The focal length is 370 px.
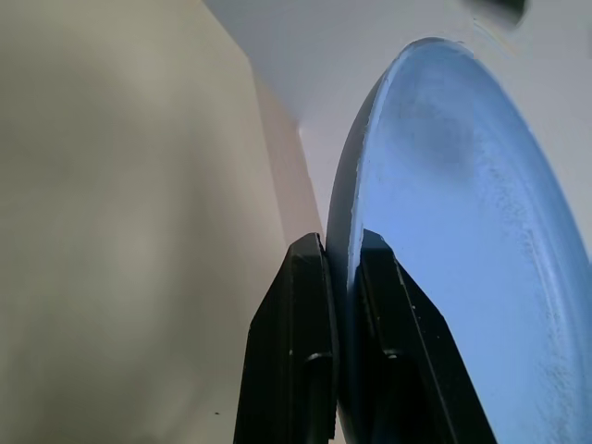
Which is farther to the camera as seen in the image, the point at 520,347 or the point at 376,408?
the point at 520,347

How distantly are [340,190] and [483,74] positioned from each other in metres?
0.131

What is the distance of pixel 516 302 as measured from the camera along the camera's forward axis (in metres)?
0.182

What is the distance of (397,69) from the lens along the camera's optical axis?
11.5cm

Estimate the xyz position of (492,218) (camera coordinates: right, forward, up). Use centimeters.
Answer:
(10.2, 18.4, 0.1)

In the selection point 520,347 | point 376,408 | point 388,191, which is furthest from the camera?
point 520,347

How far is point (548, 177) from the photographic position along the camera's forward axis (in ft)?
0.659

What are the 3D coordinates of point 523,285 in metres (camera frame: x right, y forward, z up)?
(0.121, 0.189, -0.033)

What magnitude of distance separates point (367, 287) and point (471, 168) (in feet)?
0.445

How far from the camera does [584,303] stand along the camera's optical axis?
7.67 inches

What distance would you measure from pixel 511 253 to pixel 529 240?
21 mm

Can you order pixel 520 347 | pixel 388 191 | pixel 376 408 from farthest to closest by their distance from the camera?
pixel 520 347, pixel 388 191, pixel 376 408

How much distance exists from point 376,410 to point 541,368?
0.160 m

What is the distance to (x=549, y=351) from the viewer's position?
183 mm

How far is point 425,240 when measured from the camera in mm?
141

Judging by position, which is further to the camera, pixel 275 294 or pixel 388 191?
pixel 388 191

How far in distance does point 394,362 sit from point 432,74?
0.417 feet

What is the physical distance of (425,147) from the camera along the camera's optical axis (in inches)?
5.93

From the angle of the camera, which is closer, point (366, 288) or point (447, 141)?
point (366, 288)

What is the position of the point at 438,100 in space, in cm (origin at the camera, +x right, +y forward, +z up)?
(6.3, 15.5, 5.2)

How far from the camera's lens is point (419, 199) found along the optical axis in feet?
0.470

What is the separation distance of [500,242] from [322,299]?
15.6 centimetres

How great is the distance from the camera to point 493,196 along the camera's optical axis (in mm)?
187
